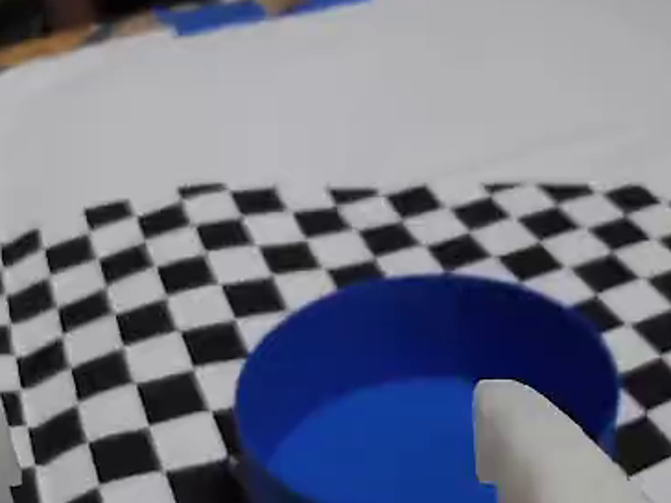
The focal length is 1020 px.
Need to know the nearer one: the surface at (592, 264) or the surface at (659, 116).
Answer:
The surface at (592, 264).
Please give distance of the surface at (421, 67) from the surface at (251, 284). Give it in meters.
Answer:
Straight line: 0.20 meters.
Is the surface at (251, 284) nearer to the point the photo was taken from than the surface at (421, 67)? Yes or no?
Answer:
yes
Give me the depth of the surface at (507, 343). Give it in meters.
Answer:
Estimated at 0.30 meters.
